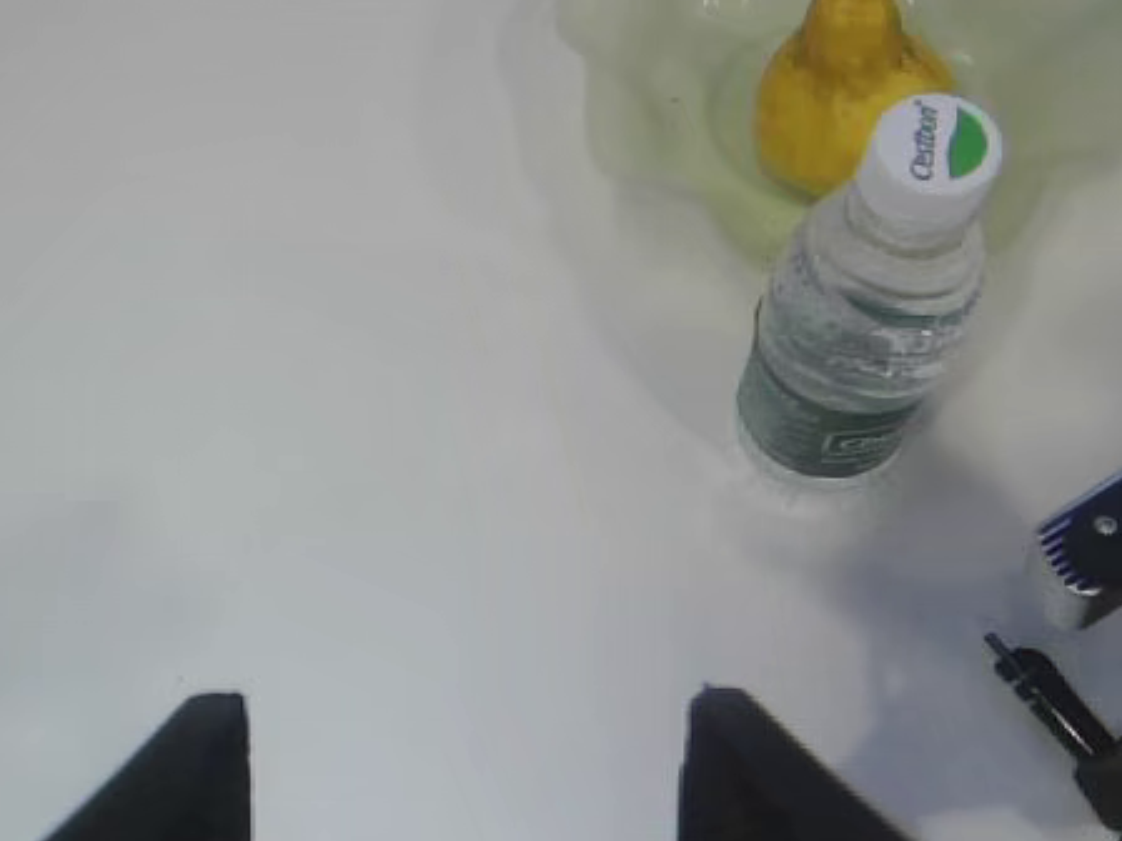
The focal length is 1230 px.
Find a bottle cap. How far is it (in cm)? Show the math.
Location: (932, 158)
Edges: (906, 226), (957, 98)
Apparent size = √((957 − 906)² + (226 − 98)²) = 138 px
Physical size ≈ 3.3 cm
Distance from the camera = focal length × physical size / apparent size = 1230 × 3.3 / 138 = 29.4 cm
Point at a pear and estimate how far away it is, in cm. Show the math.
Location: (850, 63)
Edges: (757, 142), (900, 20)
Apparent size = √((900 − 757)² + (142 − 20)²) = 188 px
Physical size ≈ 6.8 cm
Distance from the camera = focal length × physical size / apparent size = 1230 × 6.8 / 188 = 44.5 cm
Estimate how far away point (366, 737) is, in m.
0.44
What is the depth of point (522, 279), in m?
0.51
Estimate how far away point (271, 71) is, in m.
0.56
